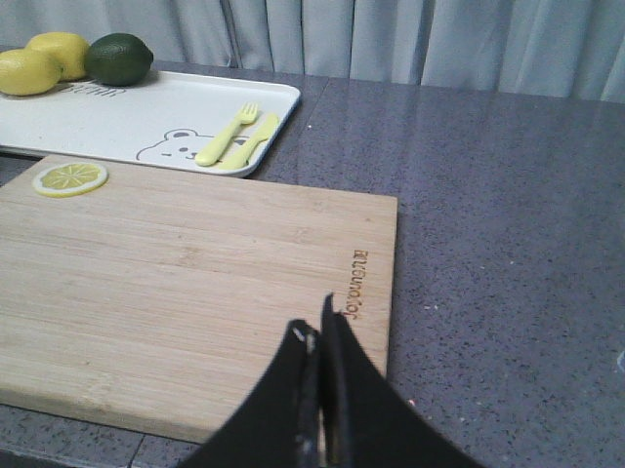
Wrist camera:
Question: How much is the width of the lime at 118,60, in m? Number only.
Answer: 0.085

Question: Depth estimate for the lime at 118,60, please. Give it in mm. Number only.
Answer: 626

